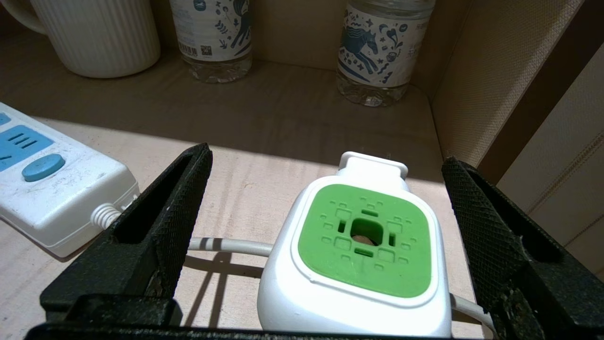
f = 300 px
Could you estimate how far the spot at pixel <93, 156> is from the camera? Use m. Reply in plain English.

Relative to the camera, the spot at pixel <93, 156> sits at a depth of 0.170 m.

Camera distance of the spot at pixel <544, 268>? Use m. Reply in plain English.

Measured from the camera, the spot at pixel <544, 268> is 0.070 m away.

Which is the closer of the two, the spot at pixel <171, 209> or the spot at pixel <556, 170>? Reply in plain English.

Between the spot at pixel <171, 209> and the spot at pixel <556, 170>, the one more in the foreground is the spot at pixel <171, 209>.

Distance of the spot at pixel <86, 210> from the lens? Use m. Reply in plain English.

The z-distance from the camera to the spot at pixel <86, 210> is 0.153 m.

From where the camera sits, does the spot at pixel <300, 61> lie nearer than the spot at pixel <591, 204>?

Yes.

Distance of the spot at pixel <300, 61> relative to the spot at pixel <556, 170>? Use m. Reply in plain English.

Measured in 3D, the distance from the spot at pixel <556, 170> to the spot at pixel <300, 61> is 0.412 m.

Kindly provide the distance between the spot at pixel <544, 268> and the spot at pixel <93, 156>. Use m. Reply in plain English.

The straight-line distance between the spot at pixel <544, 268> and the spot at pixel <93, 156> is 0.204 m.

how far is the spot at pixel <171, 209> from the spot at pixel <591, 204> in real life
Use m. Reply in plain English.

The actual distance between the spot at pixel <591, 204> and the spot at pixel <171, 209> is close to 0.635 m.

